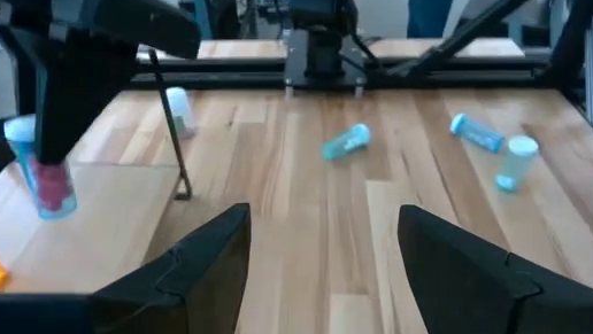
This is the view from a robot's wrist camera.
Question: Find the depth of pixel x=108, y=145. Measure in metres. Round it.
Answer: 0.50 metres

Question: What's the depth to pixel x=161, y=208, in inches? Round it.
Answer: 14 inches

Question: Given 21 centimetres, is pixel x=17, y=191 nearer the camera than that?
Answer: Nope

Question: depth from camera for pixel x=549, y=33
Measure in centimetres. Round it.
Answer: 163 centimetres

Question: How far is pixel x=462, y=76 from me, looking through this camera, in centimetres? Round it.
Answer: 57 centimetres

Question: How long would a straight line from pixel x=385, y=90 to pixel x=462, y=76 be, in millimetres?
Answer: 119 millimetres

